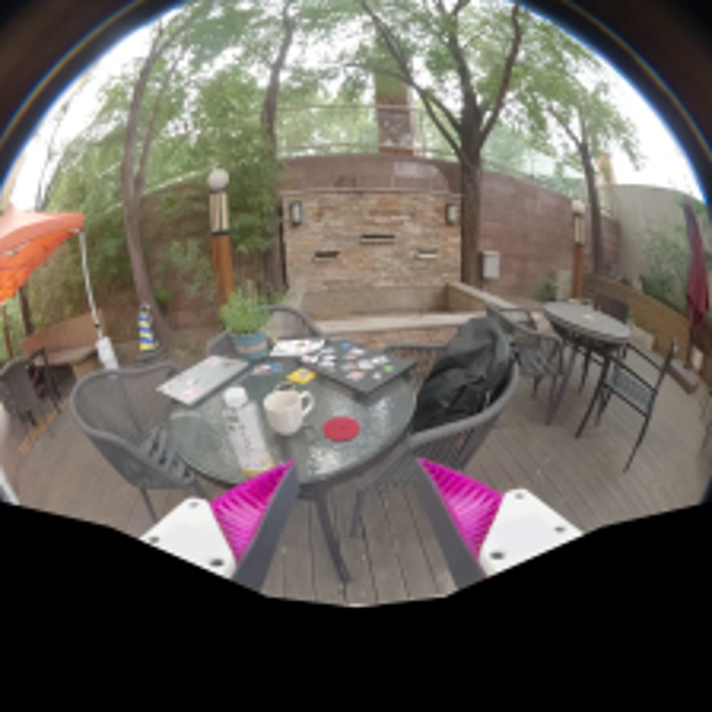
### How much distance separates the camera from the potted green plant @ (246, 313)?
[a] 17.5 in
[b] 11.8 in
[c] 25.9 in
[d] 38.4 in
[d]

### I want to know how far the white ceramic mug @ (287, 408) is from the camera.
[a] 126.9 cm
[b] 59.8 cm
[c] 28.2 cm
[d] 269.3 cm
[b]

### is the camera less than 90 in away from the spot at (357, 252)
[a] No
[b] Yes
[a]

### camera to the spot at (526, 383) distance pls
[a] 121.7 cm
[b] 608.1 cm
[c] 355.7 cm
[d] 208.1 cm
[d]

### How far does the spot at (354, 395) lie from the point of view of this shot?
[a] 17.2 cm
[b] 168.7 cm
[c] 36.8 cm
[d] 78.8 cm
[d]

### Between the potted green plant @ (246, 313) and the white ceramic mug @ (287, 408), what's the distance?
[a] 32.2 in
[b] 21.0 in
[b]

